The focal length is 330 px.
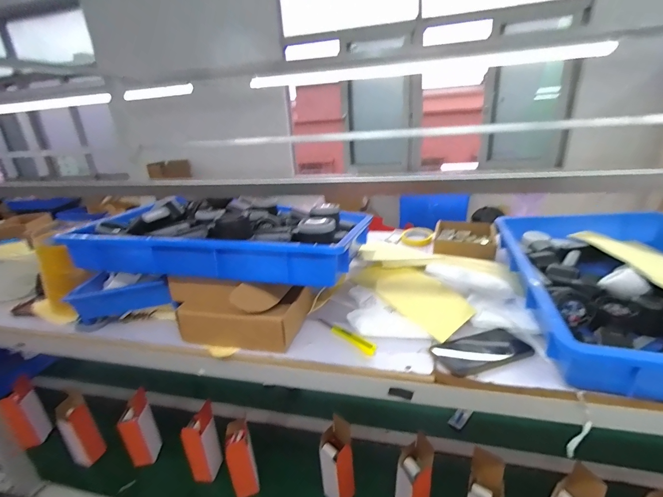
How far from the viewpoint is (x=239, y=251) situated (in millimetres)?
545

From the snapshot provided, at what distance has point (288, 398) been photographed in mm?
1223

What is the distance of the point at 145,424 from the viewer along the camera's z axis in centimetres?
127.2

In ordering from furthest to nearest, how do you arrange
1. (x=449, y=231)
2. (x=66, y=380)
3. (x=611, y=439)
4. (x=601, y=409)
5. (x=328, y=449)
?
(x=66, y=380), (x=611, y=439), (x=449, y=231), (x=328, y=449), (x=601, y=409)

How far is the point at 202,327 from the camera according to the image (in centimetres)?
63.6

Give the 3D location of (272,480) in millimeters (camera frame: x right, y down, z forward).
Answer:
(-180, 709, 1012)

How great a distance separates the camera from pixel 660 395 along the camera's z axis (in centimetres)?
42.7

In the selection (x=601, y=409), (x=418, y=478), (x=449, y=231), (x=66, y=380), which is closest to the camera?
(x=601, y=409)

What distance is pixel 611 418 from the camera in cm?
46.4

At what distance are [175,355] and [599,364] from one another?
68.9 centimetres

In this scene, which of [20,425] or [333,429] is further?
[20,425]

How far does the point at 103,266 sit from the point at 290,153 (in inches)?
71.58

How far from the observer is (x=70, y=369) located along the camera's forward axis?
1368mm

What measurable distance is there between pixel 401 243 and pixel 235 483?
808 mm

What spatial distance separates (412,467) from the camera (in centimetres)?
76.1

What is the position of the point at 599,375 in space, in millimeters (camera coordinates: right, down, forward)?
(359, 170, 445)

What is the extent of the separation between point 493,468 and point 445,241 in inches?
21.28

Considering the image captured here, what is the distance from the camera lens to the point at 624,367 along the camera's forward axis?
42.9 centimetres

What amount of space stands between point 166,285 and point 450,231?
0.796 meters

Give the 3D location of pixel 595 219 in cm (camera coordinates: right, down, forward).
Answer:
(69.0, -7.5, 86.9)

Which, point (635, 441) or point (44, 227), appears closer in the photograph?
point (635, 441)

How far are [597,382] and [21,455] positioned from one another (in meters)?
1.522

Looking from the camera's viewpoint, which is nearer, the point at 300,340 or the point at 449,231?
the point at 300,340
